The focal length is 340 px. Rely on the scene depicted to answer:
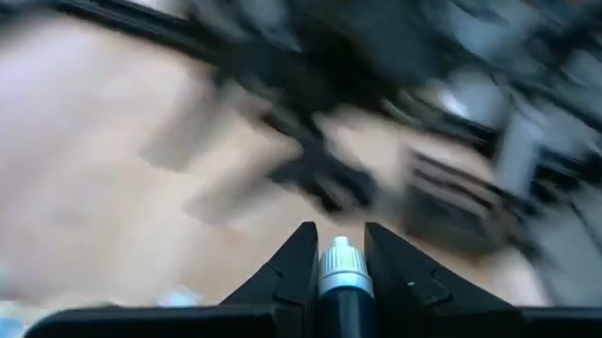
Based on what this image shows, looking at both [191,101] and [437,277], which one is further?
[191,101]

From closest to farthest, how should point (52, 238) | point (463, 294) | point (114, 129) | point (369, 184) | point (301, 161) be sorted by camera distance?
point (463, 294)
point (301, 161)
point (369, 184)
point (52, 238)
point (114, 129)

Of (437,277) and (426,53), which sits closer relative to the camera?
(437,277)

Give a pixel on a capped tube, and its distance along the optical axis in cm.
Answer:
(342, 281), 7.9 cm

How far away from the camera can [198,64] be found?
490 mm

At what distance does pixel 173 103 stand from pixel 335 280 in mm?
392

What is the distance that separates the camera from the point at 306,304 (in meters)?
0.06

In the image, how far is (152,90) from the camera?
42.3 centimetres

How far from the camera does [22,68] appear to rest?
15.09 inches

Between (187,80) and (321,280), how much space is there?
435mm

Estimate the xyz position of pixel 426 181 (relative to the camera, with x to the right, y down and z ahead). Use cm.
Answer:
(15.6, 1.5, 41.1)

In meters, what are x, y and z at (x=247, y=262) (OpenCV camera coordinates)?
(-0.048, 0.085, 0.305)

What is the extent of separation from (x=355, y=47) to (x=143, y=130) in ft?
0.93

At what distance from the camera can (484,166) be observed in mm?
532

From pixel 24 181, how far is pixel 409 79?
1.074ft

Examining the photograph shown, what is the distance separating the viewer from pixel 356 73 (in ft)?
0.64

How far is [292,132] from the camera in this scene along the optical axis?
0.21 m

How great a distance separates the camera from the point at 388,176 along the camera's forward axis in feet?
1.46
